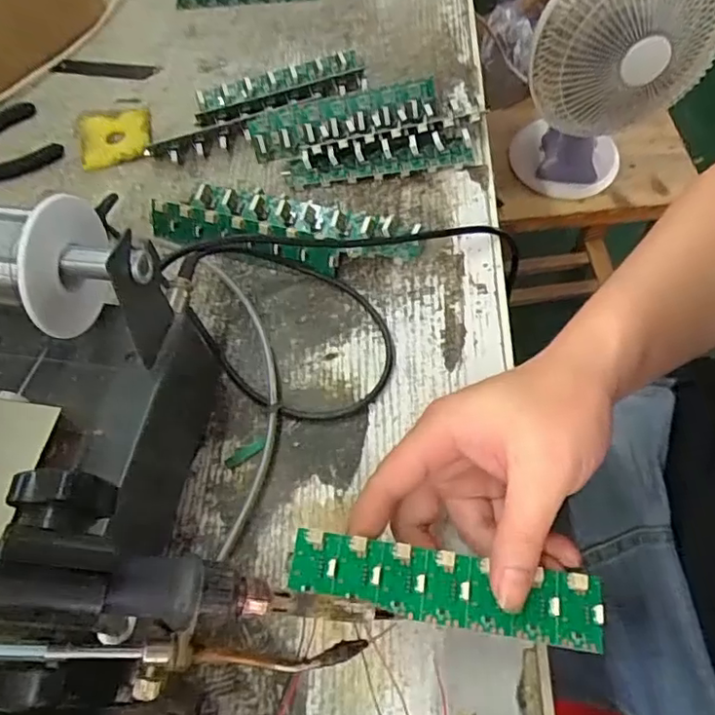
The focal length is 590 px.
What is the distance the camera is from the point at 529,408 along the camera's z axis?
262mm

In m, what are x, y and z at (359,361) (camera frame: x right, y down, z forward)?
(0.002, 0.003, 0.364)

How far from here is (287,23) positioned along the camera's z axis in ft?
1.736

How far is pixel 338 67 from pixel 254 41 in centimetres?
9.8

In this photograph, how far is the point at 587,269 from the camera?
1086mm

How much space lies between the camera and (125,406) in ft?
0.934

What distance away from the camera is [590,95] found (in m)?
0.646

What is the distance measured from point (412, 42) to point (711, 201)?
11.16 inches

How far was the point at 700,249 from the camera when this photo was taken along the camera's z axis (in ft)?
1.120

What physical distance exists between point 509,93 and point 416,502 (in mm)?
1035

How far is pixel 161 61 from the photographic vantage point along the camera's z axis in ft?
1.677

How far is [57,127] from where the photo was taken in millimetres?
481

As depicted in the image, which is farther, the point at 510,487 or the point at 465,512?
the point at 465,512

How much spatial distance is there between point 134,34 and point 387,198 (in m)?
0.305

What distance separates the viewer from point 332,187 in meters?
0.429

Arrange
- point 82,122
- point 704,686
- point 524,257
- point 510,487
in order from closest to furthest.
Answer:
point 510,487 → point 704,686 → point 82,122 → point 524,257

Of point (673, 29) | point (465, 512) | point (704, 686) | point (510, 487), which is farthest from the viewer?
point (673, 29)

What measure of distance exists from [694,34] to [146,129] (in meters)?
0.562

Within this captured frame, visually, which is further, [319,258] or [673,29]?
[673,29]

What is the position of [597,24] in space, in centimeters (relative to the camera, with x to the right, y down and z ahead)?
(24.1, -33.3, 59.0)

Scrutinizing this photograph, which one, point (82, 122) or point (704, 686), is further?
point (82, 122)

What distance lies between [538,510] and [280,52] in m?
0.445

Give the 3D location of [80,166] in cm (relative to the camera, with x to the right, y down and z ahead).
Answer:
(-21.5, -14.9, 45.7)
